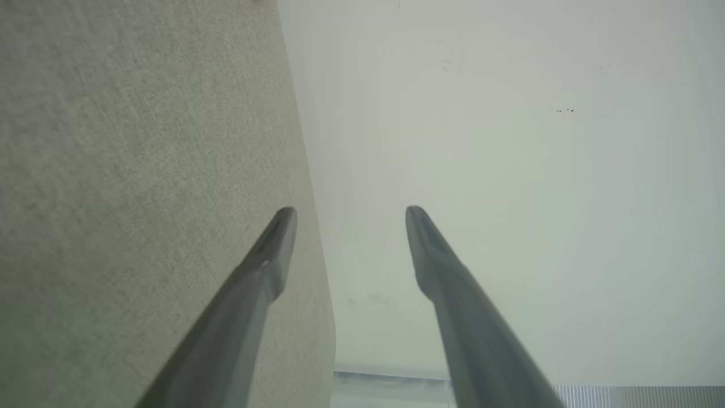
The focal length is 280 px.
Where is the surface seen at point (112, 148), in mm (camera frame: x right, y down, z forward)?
(-113, -21, 122)

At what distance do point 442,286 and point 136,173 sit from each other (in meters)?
0.150

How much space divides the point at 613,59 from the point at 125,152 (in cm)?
74.7

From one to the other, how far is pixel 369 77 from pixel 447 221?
0.417m

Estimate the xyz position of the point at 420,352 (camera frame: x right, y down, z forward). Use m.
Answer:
(0.239, 0.630, 1.098)

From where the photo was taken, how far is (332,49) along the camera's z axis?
0.538m

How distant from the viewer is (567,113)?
568mm

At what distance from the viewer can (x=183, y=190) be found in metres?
0.164

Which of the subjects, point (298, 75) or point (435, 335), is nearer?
point (298, 75)

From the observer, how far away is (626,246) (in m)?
0.736

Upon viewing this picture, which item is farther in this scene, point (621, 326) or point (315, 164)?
point (621, 326)

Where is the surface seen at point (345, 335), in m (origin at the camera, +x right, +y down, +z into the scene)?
(-0.060, 0.539, 1.064)

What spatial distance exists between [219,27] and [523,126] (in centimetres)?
60.1

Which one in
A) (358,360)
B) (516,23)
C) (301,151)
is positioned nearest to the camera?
(301,151)

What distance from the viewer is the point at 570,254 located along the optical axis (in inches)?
30.30

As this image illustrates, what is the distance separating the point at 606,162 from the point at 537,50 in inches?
12.74

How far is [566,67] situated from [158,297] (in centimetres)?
70.3

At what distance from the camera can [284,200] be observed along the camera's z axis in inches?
12.02

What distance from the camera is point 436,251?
0.083m

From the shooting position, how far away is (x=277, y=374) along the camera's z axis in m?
0.286

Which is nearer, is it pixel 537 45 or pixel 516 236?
pixel 537 45

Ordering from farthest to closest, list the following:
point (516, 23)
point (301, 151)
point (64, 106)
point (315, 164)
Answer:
1. point (315, 164)
2. point (516, 23)
3. point (301, 151)
4. point (64, 106)

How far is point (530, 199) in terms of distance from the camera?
2.249 ft
